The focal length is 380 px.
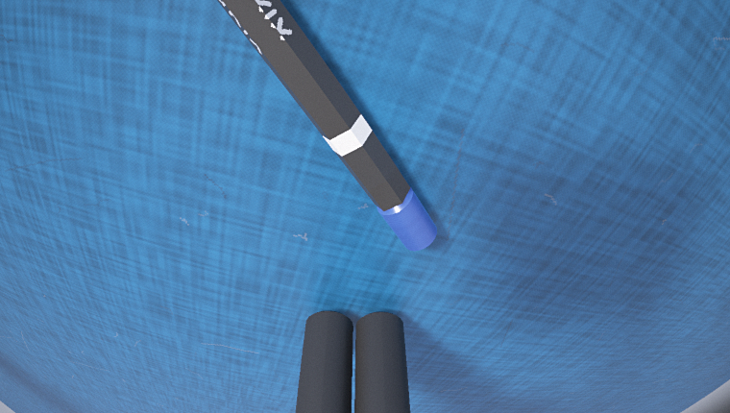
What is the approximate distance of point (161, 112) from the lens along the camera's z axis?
6.4 cm

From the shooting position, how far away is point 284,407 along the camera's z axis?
159 mm

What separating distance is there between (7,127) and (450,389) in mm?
174

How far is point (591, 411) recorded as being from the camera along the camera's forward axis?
18.6cm

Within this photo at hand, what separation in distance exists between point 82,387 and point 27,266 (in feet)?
0.465

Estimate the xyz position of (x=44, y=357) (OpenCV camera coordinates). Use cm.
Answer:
(-18.8, 9.1, 15.8)

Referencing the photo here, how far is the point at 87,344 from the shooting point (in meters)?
0.133

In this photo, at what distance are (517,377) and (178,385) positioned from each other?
151 millimetres

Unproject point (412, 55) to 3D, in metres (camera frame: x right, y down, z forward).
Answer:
(0.008, -0.024, 0.058)

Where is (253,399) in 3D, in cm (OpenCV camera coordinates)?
(-5.0, 8.8, 15.3)

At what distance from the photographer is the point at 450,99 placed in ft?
0.206

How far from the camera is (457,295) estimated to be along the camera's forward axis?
99 millimetres

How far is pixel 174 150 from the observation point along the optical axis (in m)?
0.070

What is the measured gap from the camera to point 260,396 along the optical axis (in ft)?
0.493

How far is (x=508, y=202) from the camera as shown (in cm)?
7.8
